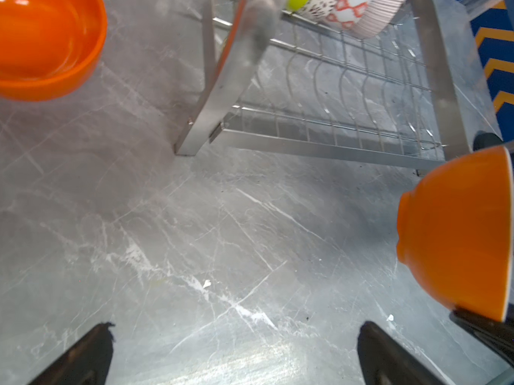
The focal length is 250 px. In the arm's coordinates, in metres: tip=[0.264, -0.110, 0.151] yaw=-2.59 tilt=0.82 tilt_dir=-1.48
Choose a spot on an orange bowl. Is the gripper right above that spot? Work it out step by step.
Orange bowl: pixel (455, 217)
Where the gripper would land: (168, 294)
Error right in the image ≈ 0.140 m
Error up in the image ≈ 0.048 m
Image right, in the arm's axes = (cos(yaw), sin(yaw)) = (cos(-2.59), sin(-2.59)) = (-0.852, -0.524)
Image up, in the arm's axes = (-sin(yaw), cos(yaw)) = (0.524, -0.852)
Move = error right × image right + error up × image up = 0.140 × (-0.852, -0.524) + 0.048 × (0.524, -0.852) = (-0.094, -0.114) m
Goal = tip + move = (0.264, -0.110) + (-0.094, -0.114) = (0.170, -0.224) m
Length of the move = √((-0.094)² + (-0.114)²) = 0.148 m
Lined up (within 0.02 m)? 0.148 ≥ 0.02, so no
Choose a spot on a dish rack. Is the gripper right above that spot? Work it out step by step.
Dish rack: pixel (311, 91)
Where the gripper would land: (168, 294)
Error right in the image ≈ 0.174 m
Error up in the image ≈ 0.229 m
Image right, in the arm's axes = (cos(yaw), sin(yaw)) = (cos(-2.59), sin(-2.59)) = (-0.852, -0.524)
Image up, in the arm's axes = (-sin(yaw), cos(yaw)) = (0.524, -0.852)
Move = error right × image right + error up × image up = 0.174 × (-0.852, -0.524) + 0.229 × (0.524, -0.852) = (-0.028, -0.286) m
Goal = tip + move = (0.264, -0.110) + (-0.028, -0.286) = (0.236, -0.396) m
Length of the move = √((-0.028)² + (-0.286)²) = 0.287 m
Lined up (within 0.02 m)? 0.287 ≥ 0.02, so no
